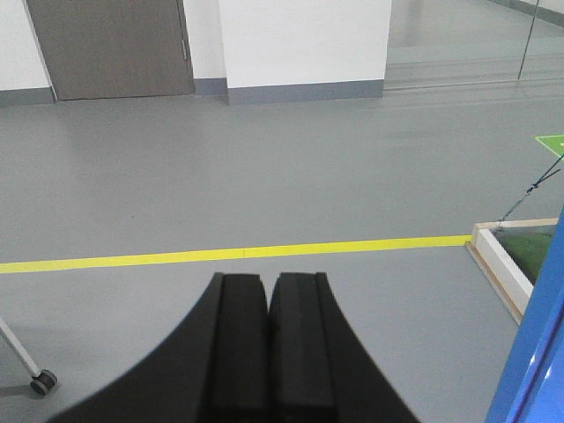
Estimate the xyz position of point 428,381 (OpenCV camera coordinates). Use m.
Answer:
(0.383, 0.461, 1.068)

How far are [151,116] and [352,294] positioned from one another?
70.46 inches

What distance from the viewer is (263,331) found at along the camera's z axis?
0.100m

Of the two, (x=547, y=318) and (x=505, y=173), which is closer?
(x=547, y=318)

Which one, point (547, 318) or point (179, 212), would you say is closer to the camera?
point (547, 318)

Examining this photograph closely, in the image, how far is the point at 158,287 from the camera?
1.390 m

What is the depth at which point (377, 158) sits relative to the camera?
2039 millimetres

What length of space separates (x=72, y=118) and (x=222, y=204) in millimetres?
1421

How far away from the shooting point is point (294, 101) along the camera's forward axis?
2704mm

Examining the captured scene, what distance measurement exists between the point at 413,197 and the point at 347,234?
0.370m

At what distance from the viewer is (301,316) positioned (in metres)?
0.099

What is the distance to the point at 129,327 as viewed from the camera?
1.259 m

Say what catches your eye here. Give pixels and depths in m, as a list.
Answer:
- grey floor [265, 176]: 1.956 m

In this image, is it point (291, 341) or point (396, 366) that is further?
point (396, 366)

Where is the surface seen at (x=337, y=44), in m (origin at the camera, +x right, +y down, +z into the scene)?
(0.386, -0.858, 2.535)

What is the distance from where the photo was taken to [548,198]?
1.710m

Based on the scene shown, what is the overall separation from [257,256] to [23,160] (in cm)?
145.6

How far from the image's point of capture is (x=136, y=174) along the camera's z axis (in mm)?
2027
